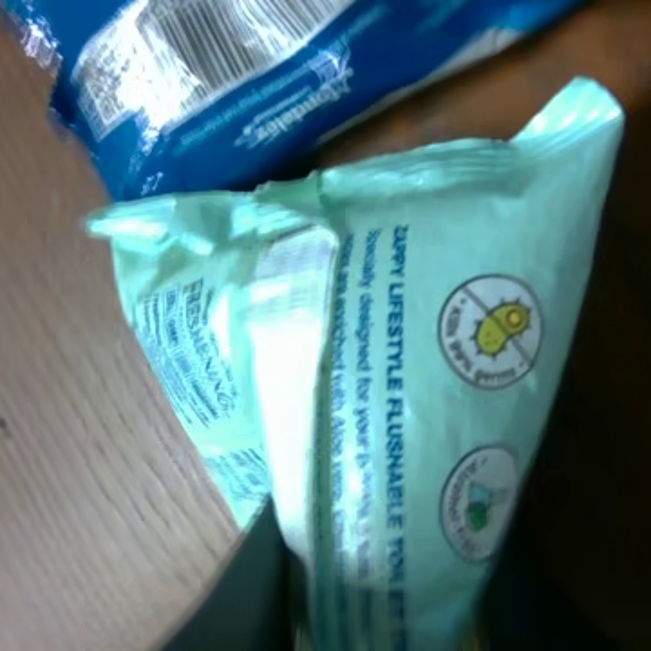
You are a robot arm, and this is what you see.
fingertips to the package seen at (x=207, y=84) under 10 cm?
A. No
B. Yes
B.
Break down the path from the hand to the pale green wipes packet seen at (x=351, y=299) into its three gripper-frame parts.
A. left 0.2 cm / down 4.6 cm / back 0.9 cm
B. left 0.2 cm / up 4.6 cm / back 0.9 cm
B.
